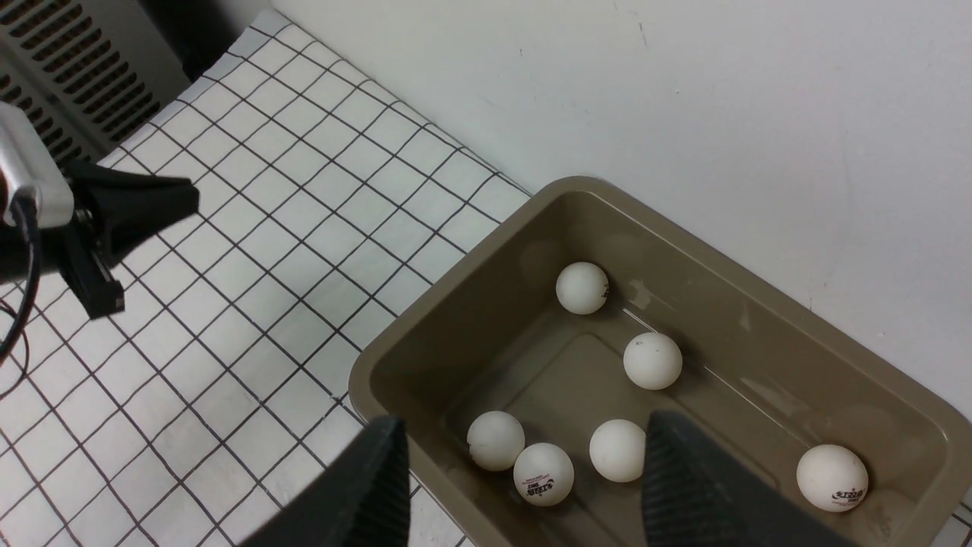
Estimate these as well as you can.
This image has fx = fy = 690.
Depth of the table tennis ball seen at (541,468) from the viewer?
44.2 cm.

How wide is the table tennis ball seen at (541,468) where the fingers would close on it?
3.9 cm.

